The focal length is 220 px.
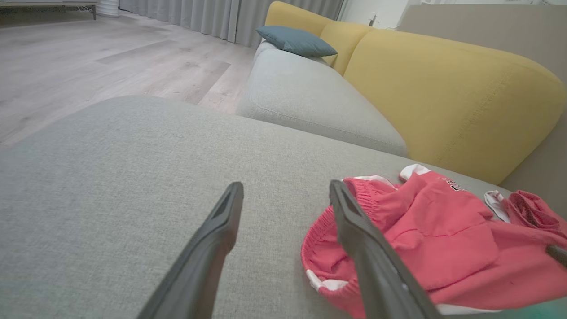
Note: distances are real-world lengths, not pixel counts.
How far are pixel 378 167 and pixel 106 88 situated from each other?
135.9 cm

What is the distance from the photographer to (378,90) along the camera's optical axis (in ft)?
3.494

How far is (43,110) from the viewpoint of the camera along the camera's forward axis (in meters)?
0.835

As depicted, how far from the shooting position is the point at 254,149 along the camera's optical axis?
0.328 m

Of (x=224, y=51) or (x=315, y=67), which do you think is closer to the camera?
(x=315, y=67)

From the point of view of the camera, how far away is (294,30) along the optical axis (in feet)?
5.730

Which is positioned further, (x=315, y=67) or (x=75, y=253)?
(x=315, y=67)

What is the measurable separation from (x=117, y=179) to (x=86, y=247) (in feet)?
0.256

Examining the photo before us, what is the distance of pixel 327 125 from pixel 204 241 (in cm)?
59.7

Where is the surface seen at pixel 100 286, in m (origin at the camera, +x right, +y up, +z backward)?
(-0.127, -0.088, -0.142)

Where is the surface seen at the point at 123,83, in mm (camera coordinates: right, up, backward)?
(-885, 422, -1209)

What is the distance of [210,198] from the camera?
8.94 inches

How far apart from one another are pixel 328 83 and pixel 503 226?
816 millimetres

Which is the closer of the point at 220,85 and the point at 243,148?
the point at 243,148

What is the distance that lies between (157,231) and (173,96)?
126.9cm

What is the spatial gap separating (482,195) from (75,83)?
1.652 meters

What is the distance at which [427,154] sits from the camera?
693 millimetres

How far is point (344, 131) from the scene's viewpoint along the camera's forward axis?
2.112 ft

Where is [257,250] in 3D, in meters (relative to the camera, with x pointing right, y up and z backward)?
(-0.023, -0.083, -0.195)

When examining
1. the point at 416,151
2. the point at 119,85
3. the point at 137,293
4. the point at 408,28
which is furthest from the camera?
the point at 408,28

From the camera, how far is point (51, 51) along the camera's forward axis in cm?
129.7

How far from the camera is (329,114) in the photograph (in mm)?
664

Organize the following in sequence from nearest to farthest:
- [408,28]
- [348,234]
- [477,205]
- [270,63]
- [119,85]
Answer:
[348,234] → [477,205] → [270,63] → [119,85] → [408,28]
